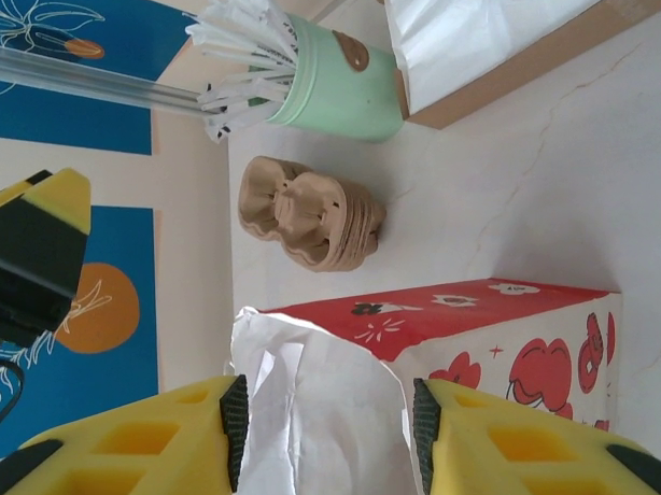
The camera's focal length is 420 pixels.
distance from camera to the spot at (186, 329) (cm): 86.1
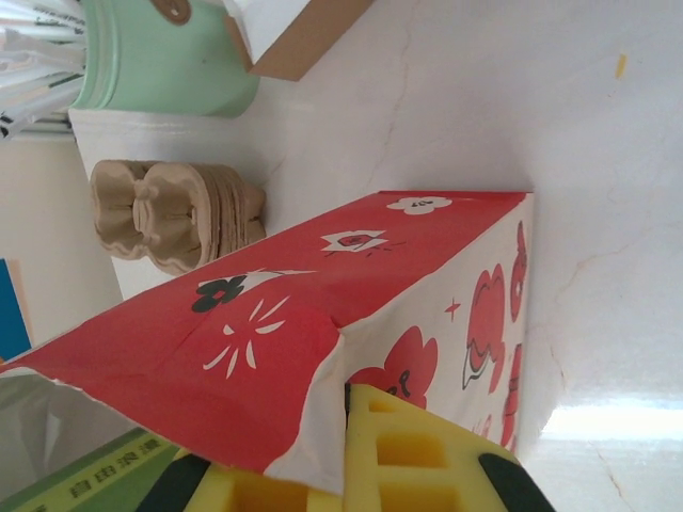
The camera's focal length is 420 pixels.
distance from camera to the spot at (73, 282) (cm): 74.6
